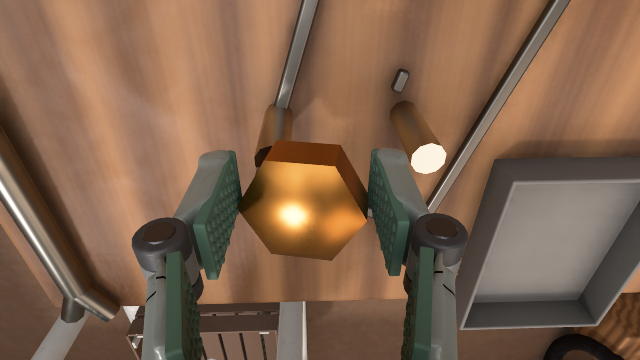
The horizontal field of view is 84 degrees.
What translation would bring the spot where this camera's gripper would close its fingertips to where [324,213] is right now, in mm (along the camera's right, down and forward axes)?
(8, 7, -6)

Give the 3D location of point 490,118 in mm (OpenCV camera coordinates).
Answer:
(95, -34, 199)

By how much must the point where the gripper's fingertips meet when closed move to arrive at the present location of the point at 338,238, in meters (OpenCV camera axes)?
(0.013, 0.018, 0.002)

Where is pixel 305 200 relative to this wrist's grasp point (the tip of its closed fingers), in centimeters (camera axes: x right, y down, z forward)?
(0.1, 0.2, -0.7)

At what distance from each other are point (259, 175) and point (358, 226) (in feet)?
0.138

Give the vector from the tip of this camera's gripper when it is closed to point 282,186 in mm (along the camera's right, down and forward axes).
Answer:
(-7, -3, -8)

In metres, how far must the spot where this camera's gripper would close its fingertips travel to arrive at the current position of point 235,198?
0.028

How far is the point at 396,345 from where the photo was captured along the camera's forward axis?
1718 mm

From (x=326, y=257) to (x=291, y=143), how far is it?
0.158 ft

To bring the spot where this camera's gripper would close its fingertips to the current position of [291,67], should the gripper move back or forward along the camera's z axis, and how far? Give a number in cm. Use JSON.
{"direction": "forward", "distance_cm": 4.4}

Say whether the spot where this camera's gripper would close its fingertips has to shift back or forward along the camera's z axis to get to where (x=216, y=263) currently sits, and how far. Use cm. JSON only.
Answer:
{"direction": "back", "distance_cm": 2.1}

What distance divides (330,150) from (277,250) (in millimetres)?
46

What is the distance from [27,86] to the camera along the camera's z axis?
0.187 meters

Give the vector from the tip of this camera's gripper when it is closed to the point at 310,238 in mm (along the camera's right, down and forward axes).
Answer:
(2, 17, 1)

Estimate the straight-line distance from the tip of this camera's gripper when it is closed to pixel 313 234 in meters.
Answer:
0.016

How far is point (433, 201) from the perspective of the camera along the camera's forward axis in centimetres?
23.1

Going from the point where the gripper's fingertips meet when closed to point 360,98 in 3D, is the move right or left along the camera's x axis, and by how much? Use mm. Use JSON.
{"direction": "right", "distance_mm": 28}

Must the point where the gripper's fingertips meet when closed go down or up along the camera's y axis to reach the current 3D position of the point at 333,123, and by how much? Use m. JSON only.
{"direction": "up", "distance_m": 0.037}

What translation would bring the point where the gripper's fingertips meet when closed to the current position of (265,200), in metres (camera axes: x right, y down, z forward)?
(-0.014, 0.003, -0.004)

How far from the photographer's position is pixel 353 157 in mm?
217
